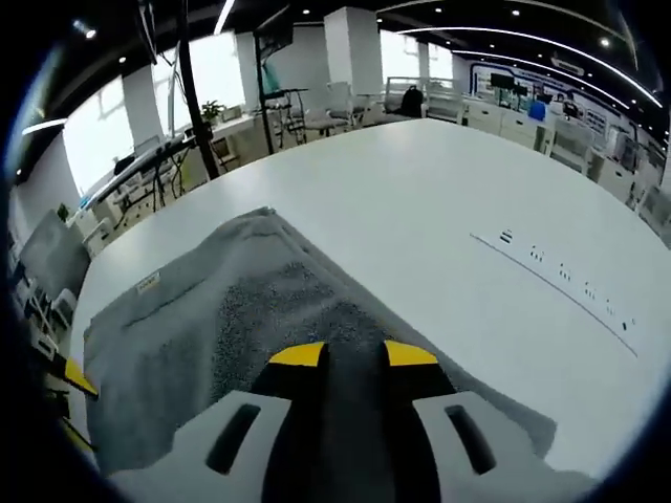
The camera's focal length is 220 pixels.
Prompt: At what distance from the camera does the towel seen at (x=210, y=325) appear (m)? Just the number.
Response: 0.146

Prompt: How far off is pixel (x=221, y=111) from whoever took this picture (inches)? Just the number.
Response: 81.5

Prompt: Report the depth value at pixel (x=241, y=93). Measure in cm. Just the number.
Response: 319.5

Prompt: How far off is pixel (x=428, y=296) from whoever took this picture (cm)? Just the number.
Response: 16.0

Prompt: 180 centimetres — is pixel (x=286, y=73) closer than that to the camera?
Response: No

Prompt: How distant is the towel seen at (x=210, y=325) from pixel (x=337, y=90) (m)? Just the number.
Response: 3.391

